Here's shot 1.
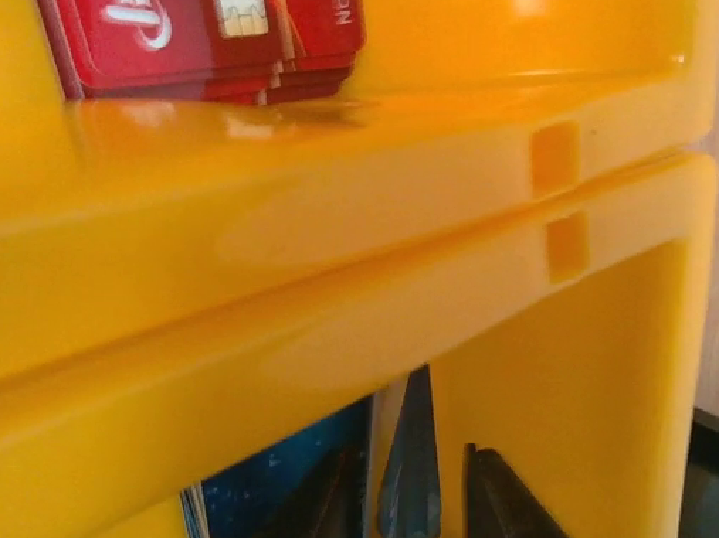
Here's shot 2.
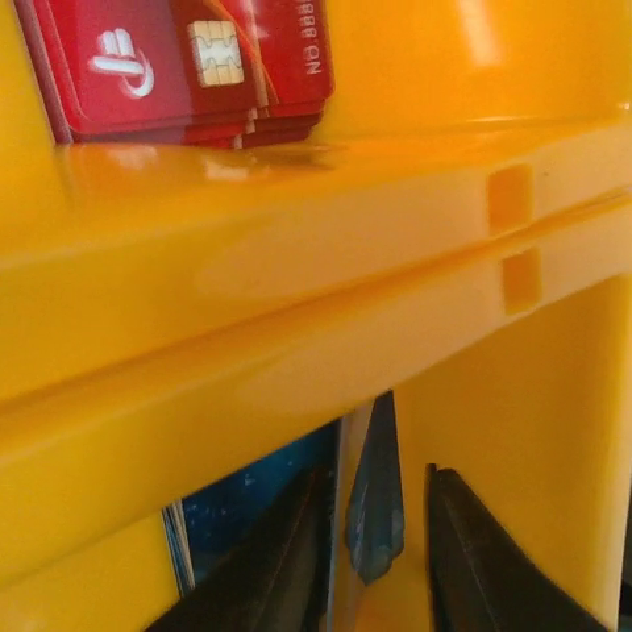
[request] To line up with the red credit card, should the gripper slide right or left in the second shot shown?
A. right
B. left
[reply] B
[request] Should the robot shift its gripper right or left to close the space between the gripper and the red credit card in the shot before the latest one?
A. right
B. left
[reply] B
